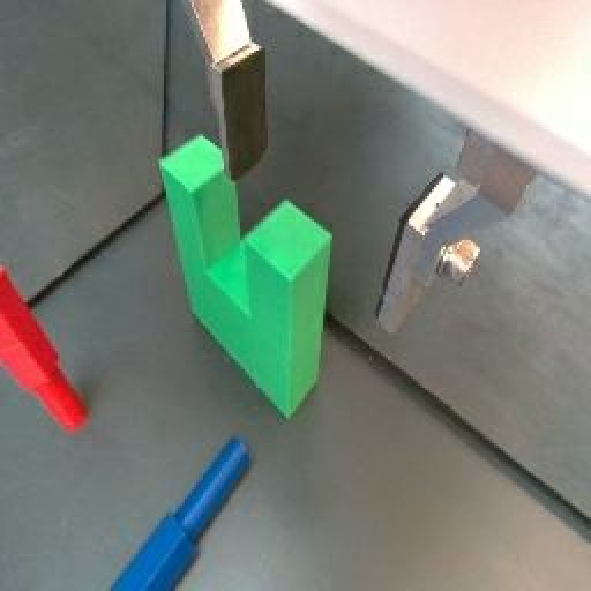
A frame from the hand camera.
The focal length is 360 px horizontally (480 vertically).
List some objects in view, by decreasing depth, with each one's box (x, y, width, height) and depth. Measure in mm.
1. green U-shaped block: [162, 136, 170, 280], 185 mm
2. red plastic peg: [0, 265, 88, 167], 178 mm
3. blue plastic peg: [113, 439, 136, 152], 177 mm

